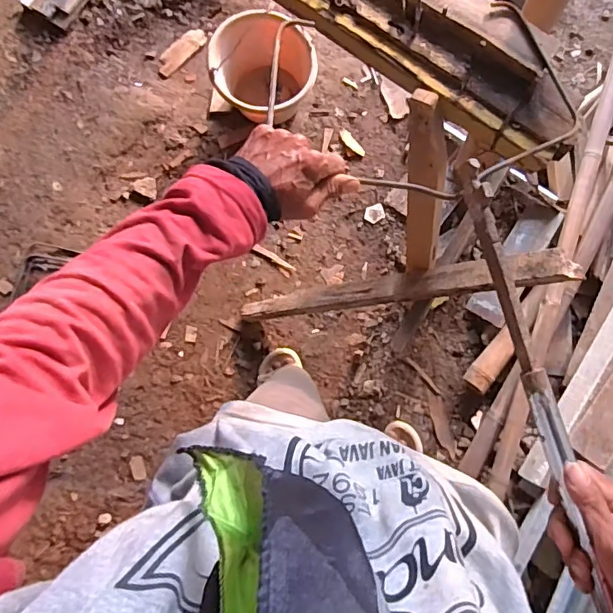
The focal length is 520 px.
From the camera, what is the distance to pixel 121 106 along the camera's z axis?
5.205ft

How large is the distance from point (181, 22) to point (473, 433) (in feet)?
5.04

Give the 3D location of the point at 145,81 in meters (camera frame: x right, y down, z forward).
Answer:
(-0.495, -0.707, 1.613)

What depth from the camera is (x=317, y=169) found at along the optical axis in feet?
1.60

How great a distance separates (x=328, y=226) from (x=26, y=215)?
0.89 m

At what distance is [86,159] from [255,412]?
1256 millimetres

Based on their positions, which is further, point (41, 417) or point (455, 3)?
point (455, 3)

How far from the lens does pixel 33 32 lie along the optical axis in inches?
65.62

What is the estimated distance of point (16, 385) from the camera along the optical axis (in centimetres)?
35.0

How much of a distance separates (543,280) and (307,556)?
2.944 feet

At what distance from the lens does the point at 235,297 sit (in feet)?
4.93

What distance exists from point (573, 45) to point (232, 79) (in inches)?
44.08

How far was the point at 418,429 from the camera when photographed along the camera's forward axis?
140.9cm

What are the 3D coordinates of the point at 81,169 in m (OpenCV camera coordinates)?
(-0.649, -0.412, 1.584)

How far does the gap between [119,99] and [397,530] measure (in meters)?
1.59

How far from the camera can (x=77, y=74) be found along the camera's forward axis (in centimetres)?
161.5

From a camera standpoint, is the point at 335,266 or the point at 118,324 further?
the point at 335,266

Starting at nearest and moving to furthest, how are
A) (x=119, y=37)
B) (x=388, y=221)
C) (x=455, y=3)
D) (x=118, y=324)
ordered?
(x=118, y=324), (x=455, y=3), (x=388, y=221), (x=119, y=37)

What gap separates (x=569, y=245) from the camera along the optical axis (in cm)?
127.8

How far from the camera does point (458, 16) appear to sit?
2.002 feet

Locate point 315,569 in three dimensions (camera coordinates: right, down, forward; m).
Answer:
(0.004, 0.063, 0.136)

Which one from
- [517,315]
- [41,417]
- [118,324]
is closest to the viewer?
[41,417]

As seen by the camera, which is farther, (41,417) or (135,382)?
(135,382)
